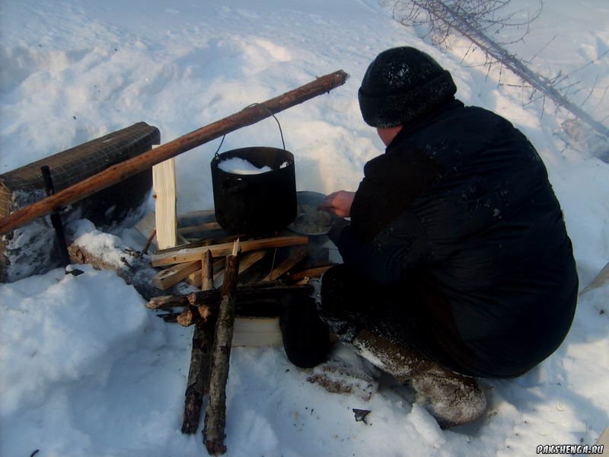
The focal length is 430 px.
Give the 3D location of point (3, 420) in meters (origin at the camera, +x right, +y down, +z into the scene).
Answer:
(-1.53, 0.98, 2.17)

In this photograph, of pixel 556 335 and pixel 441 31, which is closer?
pixel 556 335

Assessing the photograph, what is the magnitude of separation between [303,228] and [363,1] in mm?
10337

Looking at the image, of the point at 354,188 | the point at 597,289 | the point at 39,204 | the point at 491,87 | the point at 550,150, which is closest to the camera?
the point at 39,204

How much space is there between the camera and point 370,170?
7.23ft

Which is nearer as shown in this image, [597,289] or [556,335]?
[556,335]

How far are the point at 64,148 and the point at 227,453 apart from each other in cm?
359

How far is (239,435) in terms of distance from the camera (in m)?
2.37

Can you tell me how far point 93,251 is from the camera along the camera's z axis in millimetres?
3230

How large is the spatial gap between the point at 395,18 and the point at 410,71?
30.8ft

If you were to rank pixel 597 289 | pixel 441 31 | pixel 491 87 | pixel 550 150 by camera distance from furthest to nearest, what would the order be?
pixel 441 31, pixel 491 87, pixel 550 150, pixel 597 289

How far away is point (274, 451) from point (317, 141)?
3.51m

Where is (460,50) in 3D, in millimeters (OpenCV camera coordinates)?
(3365, -3842, 9188)

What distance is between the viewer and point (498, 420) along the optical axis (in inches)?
105

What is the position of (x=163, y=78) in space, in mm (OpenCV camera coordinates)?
(-1932, -2057, 5816)

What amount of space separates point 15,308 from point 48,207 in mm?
674

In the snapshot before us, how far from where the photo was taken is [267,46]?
7188 millimetres

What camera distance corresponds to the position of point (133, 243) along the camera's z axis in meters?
3.83

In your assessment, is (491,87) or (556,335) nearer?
(556,335)

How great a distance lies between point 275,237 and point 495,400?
1.90 m

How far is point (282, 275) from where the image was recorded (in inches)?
127

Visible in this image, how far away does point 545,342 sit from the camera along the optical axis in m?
2.26

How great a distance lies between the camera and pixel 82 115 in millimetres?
4805
